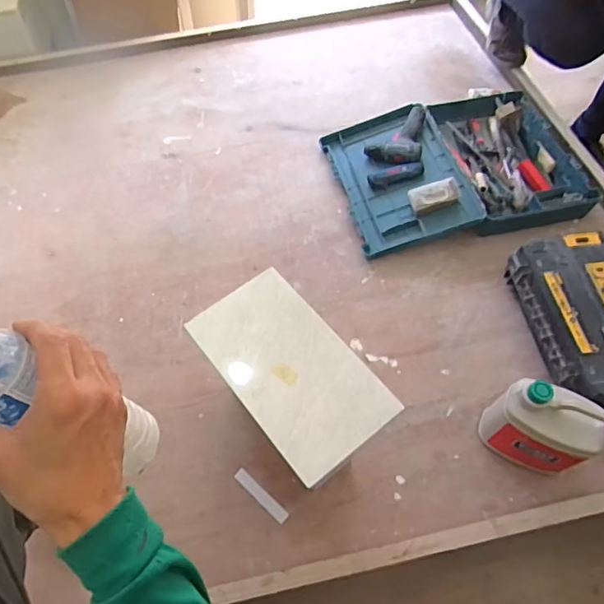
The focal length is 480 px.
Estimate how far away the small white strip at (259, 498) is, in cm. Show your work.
Endpoints: (236, 471), (286, 520)
Actual span ≈ 14.8 cm
Span in pixels = √((286 − 236)² + (520 − 471)²) = 70 px
Distance from the camera = focal length × actual span ÷ span in pixels = 480 × 14.8 ÷ 70 = 101.5 cm
